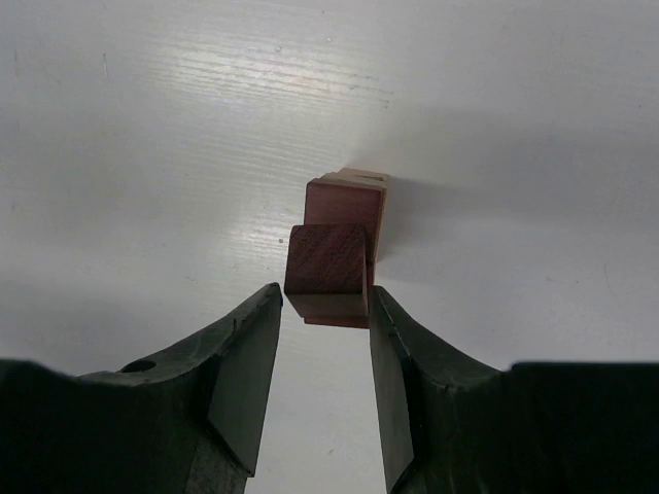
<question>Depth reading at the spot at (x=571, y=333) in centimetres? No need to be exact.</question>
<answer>27 cm</answer>
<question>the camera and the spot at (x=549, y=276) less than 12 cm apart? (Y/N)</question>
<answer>N</answer>
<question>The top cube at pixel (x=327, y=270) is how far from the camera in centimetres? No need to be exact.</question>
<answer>15 cm</answer>
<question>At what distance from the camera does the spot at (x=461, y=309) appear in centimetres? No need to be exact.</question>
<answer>27 cm</answer>
